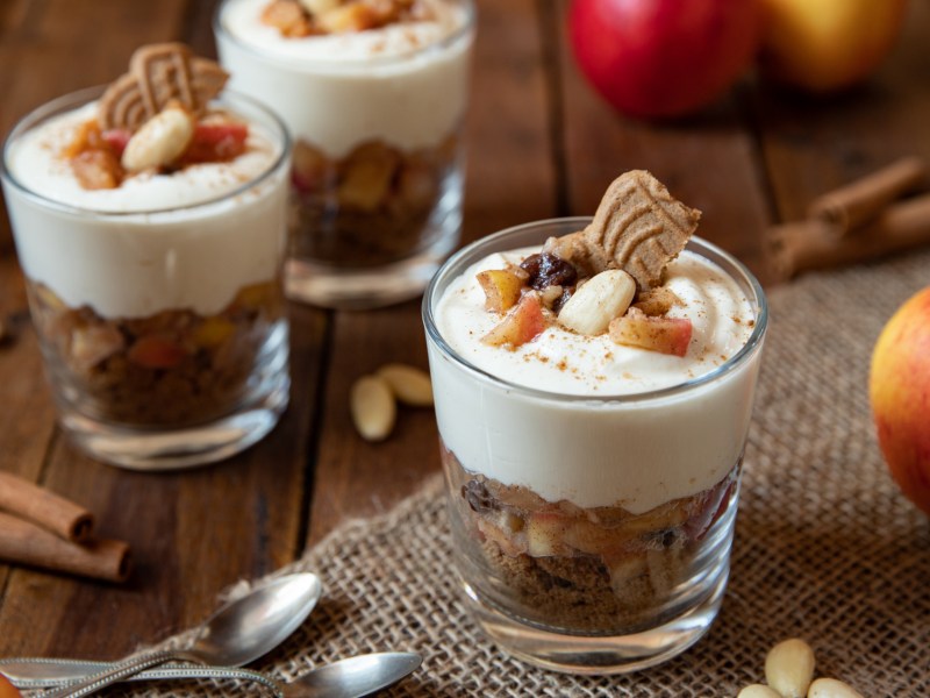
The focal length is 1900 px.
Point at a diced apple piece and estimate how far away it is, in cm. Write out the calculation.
Pixel: (652, 333)
Opposite edges: (609, 326), (689, 337)
Size in the image = √((689 - 609)² + (337 - 326)²) = 81 px
Physical size ≈ 1.8 cm
Depth = focal length × physical size / size in the image = 1900 × 1.8 / 81 = 42.2 cm
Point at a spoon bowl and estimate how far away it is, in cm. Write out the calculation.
Pixel: (258, 620)
Opposite edges: (201, 654), (319, 582)
Size in the image = √((319 - 201)² + (654 - 582)²) = 138 px
Physical size ≈ 3.4 cm
Depth = focal length × physical size / size in the image = 1900 × 3.4 / 138 = 46.8 cm
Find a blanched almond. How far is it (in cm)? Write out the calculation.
Pixel: (598, 303)
Opposite edges: (564, 326), (631, 277)
Size in the image = √((631 - 564)² + (326 - 277)²) = 83 px
Physical size ≈ 1.9 cm
Depth = focal length × physical size / size in the image = 1900 × 1.9 / 83 = 43.5 cm
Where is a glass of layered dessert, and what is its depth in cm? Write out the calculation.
Pixel: (594, 426)
Opposite edges: (587, 670), (615, 182)
Size in the image = √((615 - 587)² + (670 - 182)²) = 489 px
Physical size ≈ 11.3 cm
Depth = focal length × physical size / size in the image = 1900 × 11.3 / 489 = 43.9 cm
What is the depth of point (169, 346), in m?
0.53
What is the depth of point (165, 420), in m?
0.54
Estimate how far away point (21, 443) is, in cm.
55.7
